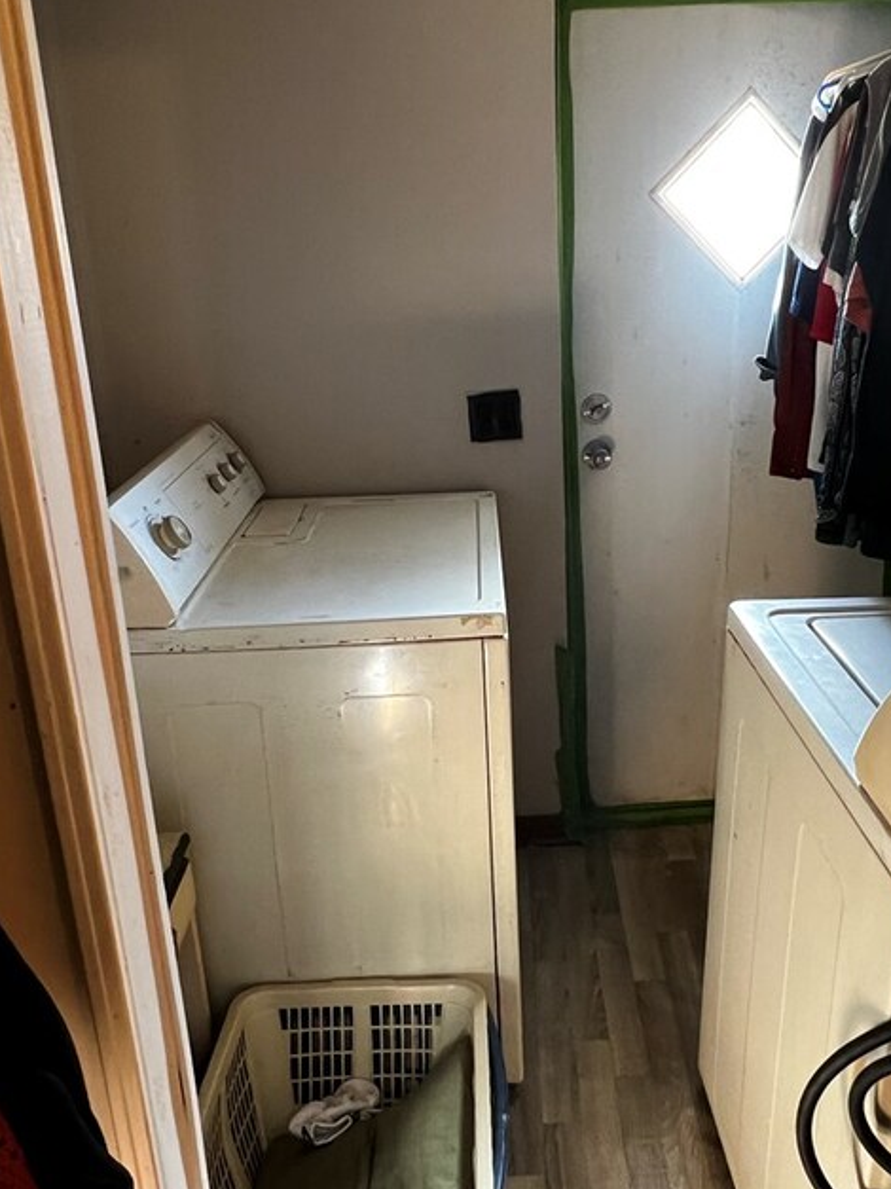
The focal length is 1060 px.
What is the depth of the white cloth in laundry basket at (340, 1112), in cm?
175.0
